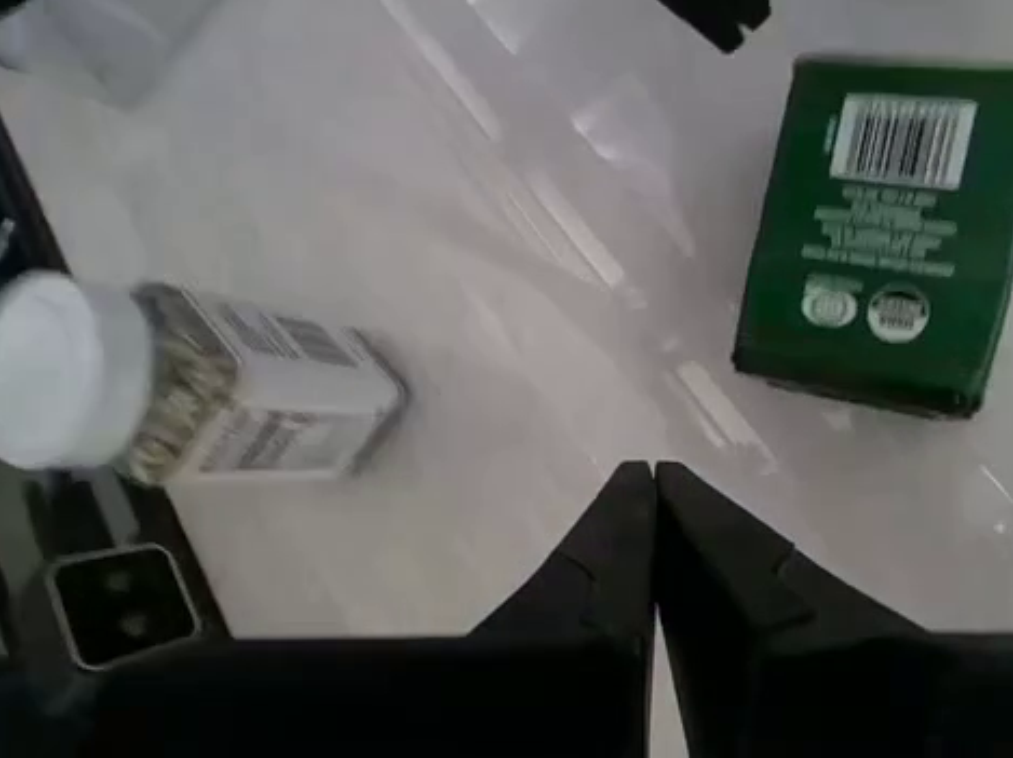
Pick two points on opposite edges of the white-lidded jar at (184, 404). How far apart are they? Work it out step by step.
True size ≈ 4.7 cm
Endpoints: (176, 479), (198, 295)
Apparent size = √((198 − 176)² + (479 − 295)²) = 185 px
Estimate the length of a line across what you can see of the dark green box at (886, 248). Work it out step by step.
True size ≈ 8.1 cm
Endpoints: (855, 401), (924, 64)
Apparent size = √((924 − 855)² + (401 − 64)²) = 344 px
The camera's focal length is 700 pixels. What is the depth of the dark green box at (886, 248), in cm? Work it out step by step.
Depth = focal length × true size ÷ apparent size = 700 × 8.1 ÷ 344 = 16.5 cm
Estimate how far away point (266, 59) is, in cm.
29.5
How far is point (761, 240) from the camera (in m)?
0.176
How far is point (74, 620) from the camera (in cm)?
22.9
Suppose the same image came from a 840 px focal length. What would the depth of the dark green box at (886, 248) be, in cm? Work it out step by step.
Depth = focal length × true size ÷ apparent size = 840 × 8.1 ÷ 344 = 19.8 cm
